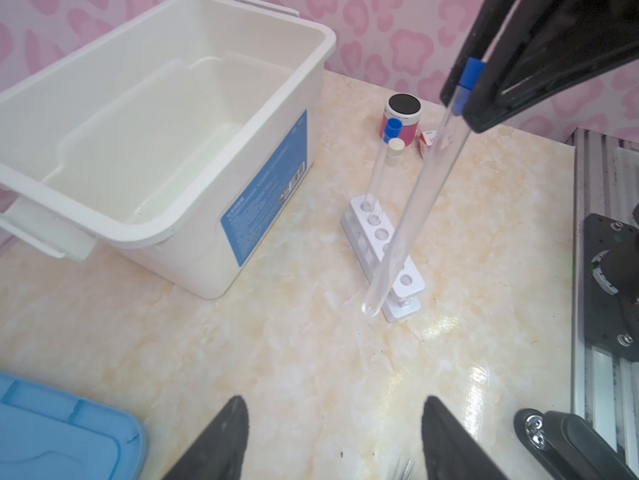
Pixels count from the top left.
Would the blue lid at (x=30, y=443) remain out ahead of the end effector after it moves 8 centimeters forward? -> Yes.
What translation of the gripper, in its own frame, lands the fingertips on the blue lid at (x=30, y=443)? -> Left: 28.6 centimeters, then down: 18.7 centimeters, then forward: 10.5 centimeters.
